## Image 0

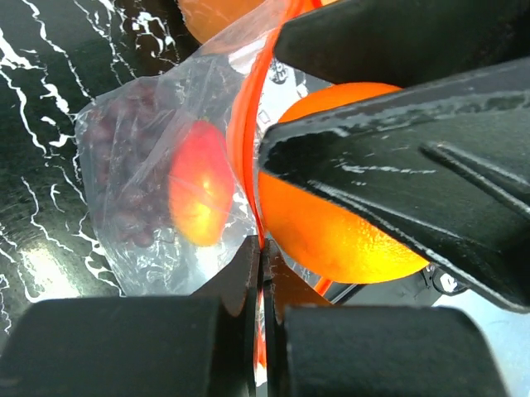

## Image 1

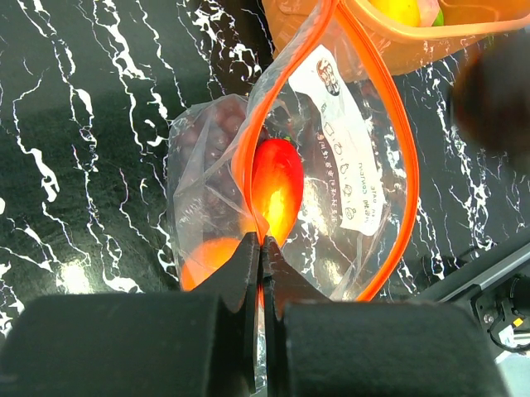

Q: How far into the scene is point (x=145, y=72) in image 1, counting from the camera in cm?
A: 35
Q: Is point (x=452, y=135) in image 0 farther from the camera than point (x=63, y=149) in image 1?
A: No
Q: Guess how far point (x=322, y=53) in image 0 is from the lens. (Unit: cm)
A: 12
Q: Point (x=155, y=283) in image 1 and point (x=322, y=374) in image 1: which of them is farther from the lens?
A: point (x=155, y=283) in image 1
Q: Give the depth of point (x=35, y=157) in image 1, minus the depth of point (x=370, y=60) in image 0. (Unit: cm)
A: 18
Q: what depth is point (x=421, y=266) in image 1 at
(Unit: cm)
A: 47
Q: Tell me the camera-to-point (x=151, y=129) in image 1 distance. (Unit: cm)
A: 34
